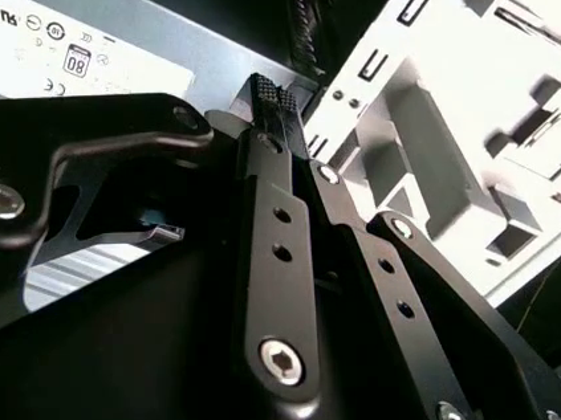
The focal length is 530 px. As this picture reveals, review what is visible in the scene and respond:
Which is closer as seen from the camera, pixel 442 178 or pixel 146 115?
pixel 146 115

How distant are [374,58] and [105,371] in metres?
0.15

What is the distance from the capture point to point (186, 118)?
0.12 m

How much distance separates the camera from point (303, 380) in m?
0.07

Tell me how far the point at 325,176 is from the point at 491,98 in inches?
11.32

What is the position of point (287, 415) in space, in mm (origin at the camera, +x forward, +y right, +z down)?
(64, 1, 25)

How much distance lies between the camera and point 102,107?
0.10 meters

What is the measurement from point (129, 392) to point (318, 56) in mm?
191

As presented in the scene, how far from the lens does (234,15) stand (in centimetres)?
21.7

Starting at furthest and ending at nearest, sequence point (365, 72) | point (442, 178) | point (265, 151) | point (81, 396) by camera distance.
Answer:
1. point (442, 178)
2. point (365, 72)
3. point (265, 151)
4. point (81, 396)

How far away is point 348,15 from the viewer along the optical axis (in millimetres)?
253

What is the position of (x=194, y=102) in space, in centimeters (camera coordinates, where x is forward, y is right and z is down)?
(20.7, -3.4, -4.3)

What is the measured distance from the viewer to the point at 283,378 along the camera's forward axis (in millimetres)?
68

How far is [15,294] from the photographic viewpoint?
0.243ft

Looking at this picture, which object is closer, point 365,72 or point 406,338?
point 406,338

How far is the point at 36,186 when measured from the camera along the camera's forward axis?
7.8 centimetres

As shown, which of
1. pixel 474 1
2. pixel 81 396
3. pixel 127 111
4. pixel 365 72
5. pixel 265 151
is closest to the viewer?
pixel 81 396

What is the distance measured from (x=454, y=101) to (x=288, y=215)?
1.026ft

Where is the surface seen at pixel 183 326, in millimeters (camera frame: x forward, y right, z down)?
(76, -14, 17)

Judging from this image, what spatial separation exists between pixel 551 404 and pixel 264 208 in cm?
6.2

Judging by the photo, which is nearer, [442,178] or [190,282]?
[190,282]

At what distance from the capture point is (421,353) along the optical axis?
0.280 ft

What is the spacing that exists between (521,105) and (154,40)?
0.956ft
